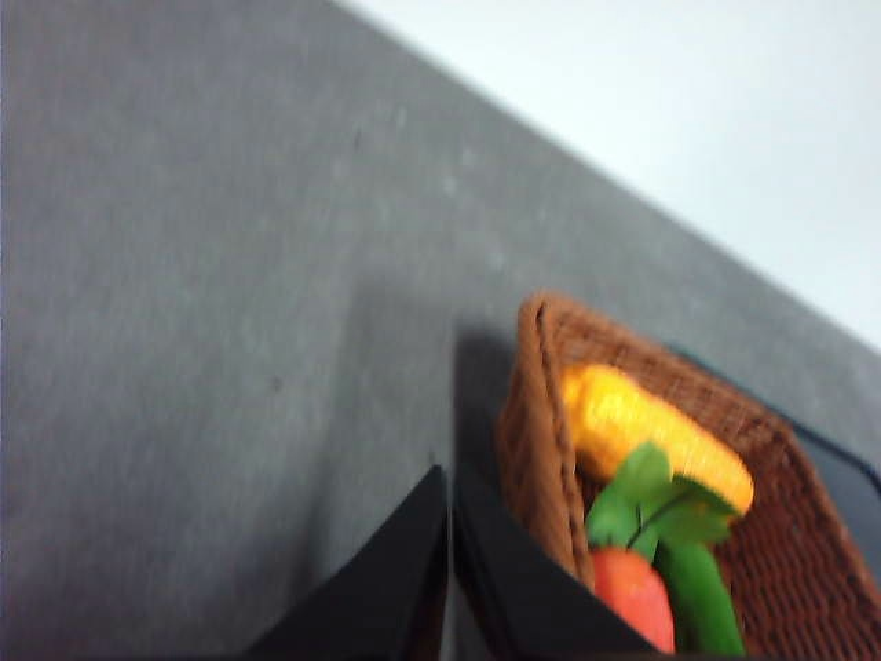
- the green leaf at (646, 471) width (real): 2.2 centimetres
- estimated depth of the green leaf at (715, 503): 24.7 centimetres
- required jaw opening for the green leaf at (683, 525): 1.5 centimetres
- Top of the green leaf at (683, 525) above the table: 7.1 centimetres
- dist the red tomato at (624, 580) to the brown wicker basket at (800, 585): 14.6 centimetres
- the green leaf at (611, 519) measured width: 1.9 centimetres
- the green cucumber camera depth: 23.6 centimetres
